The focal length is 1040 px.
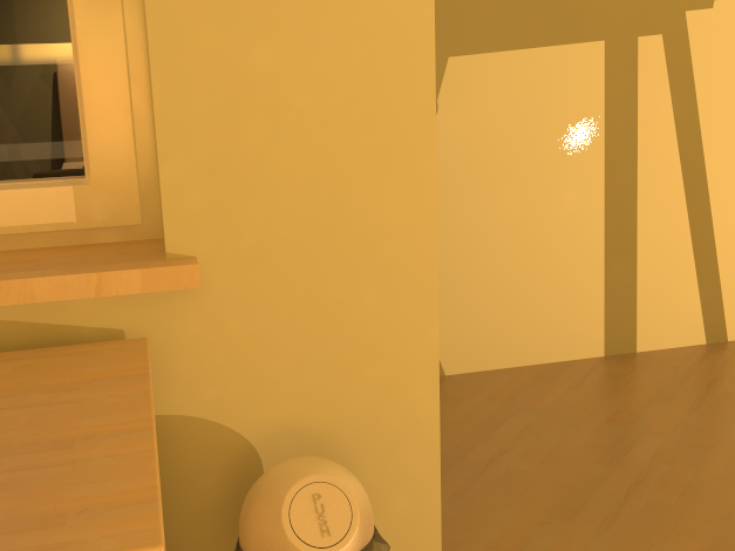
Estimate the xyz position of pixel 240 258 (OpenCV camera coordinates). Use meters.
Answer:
(-0.21, -0.03, 1.75)

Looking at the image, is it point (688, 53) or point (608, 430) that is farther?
point (688, 53)

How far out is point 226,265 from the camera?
5.73 feet

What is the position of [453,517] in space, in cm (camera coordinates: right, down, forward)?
(21, 59, 254)

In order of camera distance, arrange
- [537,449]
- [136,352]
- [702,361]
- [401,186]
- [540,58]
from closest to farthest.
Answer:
[136,352], [401,186], [537,449], [540,58], [702,361]

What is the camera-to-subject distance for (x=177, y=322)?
1.75 meters

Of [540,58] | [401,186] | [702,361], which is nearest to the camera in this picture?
[401,186]

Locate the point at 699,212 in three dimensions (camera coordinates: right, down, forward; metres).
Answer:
(1.14, -0.22, 3.50)

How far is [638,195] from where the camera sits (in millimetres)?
3433

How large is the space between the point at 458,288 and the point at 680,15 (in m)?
1.14

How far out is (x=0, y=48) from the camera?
1.73 m

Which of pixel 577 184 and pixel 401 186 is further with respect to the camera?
pixel 577 184

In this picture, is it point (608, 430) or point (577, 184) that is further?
point (577, 184)

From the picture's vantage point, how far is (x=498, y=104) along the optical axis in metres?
3.24

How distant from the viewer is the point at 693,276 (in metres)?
3.56

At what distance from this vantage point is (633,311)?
11.6 ft

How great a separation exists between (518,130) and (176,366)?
1811 mm

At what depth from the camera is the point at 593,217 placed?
11.2ft

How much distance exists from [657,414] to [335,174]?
5.66 ft

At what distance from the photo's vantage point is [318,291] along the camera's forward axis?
5.89 ft

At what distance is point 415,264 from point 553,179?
164cm

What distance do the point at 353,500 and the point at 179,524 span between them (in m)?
0.38

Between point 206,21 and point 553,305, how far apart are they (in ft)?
6.86
